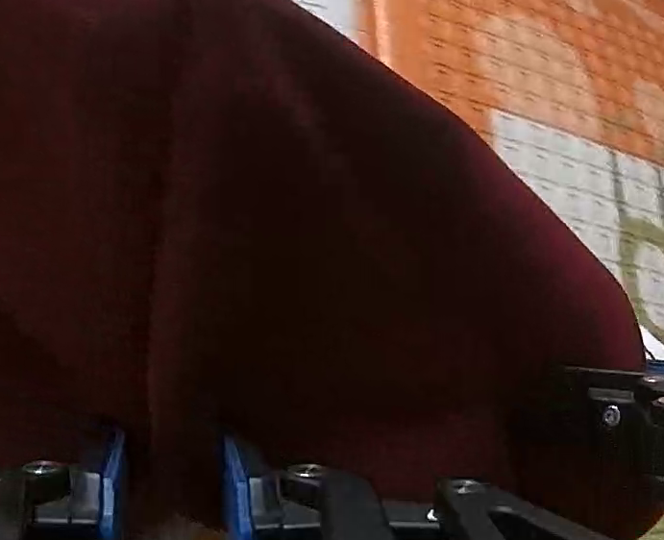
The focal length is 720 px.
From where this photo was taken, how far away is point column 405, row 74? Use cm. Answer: approx. 31.8 cm
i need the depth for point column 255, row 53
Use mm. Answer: approx. 129 mm
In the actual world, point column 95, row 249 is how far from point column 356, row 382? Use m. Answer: approx. 0.069 m
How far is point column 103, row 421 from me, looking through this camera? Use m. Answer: approx. 0.134 m
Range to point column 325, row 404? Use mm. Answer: approx. 162 mm
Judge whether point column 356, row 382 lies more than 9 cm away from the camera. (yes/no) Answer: yes
